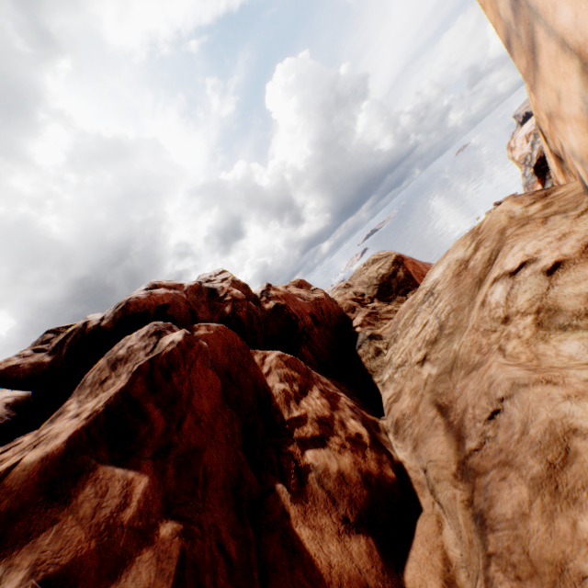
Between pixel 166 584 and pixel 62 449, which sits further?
pixel 62 449

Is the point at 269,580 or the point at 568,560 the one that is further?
the point at 269,580

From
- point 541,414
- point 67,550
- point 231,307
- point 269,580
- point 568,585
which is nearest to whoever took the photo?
point 568,585

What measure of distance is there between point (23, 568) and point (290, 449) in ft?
19.2

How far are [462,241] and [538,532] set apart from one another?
416 inches

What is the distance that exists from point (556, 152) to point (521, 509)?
34.3ft

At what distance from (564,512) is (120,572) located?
6065mm

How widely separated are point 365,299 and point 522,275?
16098 mm

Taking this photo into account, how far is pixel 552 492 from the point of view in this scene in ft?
13.9

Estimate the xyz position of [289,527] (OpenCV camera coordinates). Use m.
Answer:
(-0.09, 5.06, 6.36)

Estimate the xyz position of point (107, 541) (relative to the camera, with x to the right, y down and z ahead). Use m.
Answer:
(-2.67, 3.55, 4.22)

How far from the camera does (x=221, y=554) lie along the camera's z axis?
17.2ft

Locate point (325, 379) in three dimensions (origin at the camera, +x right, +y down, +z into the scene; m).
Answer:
(1.40, 3.81, 13.02)

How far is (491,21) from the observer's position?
347cm

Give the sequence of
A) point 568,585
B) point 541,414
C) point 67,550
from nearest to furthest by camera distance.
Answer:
point 568,585, point 67,550, point 541,414

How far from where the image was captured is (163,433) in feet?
21.8

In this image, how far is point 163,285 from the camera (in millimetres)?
13391

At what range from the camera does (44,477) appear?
4676mm

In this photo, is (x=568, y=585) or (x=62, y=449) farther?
(x=62, y=449)

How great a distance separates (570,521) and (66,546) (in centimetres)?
674

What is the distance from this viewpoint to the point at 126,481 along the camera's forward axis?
5129 mm

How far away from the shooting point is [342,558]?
5895 millimetres

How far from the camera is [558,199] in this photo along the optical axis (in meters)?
8.64
